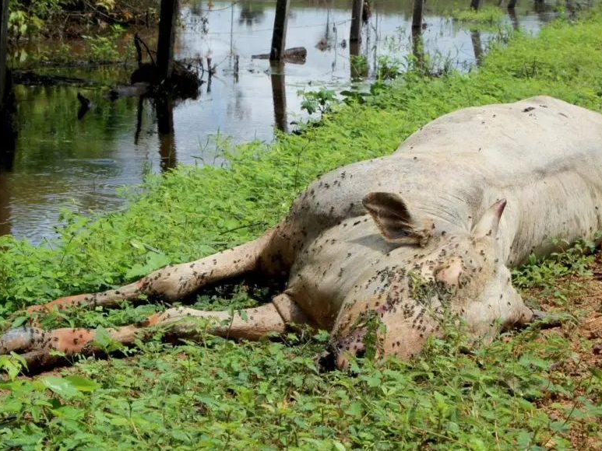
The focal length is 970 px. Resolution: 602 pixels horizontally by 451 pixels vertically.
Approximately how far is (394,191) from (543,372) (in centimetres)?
152

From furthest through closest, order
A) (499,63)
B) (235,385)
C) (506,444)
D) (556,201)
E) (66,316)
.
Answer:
1. (499,63)
2. (556,201)
3. (66,316)
4. (235,385)
5. (506,444)

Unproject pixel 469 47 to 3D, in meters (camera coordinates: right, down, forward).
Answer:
(4.01, -4.22, 22.91)

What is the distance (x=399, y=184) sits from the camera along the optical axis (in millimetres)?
5438

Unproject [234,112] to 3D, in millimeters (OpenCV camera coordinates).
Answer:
(-1001, -1715, 14680)

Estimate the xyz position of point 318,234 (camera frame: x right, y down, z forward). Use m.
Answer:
(0.10, 0.05, 5.47)

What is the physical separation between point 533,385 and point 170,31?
12242mm

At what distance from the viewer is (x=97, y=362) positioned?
458cm

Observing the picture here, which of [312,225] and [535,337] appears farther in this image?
[312,225]

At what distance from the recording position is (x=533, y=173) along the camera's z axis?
19.9ft

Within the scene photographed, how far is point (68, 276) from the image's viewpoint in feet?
18.9

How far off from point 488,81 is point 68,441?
9319mm

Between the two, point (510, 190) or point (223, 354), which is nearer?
point (223, 354)

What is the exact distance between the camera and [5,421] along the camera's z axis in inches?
151

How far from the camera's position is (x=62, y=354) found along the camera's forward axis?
453 centimetres

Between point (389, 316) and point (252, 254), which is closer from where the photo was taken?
point (389, 316)

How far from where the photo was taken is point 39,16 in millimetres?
21631

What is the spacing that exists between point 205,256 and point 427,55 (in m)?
10.5

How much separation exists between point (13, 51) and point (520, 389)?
17.2m

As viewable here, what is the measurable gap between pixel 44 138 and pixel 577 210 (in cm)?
795

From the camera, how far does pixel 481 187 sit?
219 inches

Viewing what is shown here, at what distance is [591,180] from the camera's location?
6.63 m

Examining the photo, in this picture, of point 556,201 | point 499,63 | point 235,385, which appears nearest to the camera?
point 235,385
